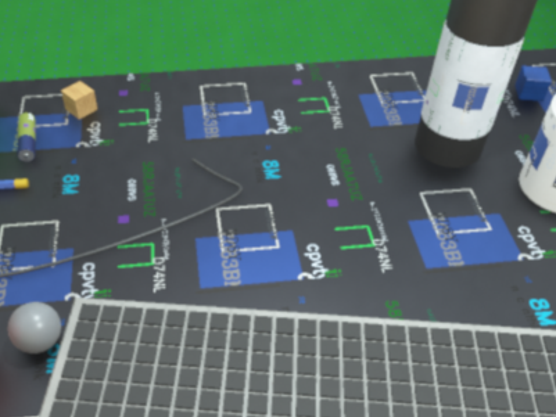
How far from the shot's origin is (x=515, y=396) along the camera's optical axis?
53.0 cm

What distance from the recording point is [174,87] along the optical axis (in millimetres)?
830

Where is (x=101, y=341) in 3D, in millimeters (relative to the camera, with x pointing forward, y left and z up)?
(548, 149, -112)

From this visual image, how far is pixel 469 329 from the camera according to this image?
1.895 ft

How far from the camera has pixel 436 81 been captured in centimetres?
69.9

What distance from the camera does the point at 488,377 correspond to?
541 mm

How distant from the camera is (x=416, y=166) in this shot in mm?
745

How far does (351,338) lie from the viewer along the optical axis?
56.3 cm

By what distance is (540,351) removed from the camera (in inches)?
22.16

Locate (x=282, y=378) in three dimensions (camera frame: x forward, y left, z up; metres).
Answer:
(0.529, -0.003, -0.138)

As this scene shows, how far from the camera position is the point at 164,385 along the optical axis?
0.522 m
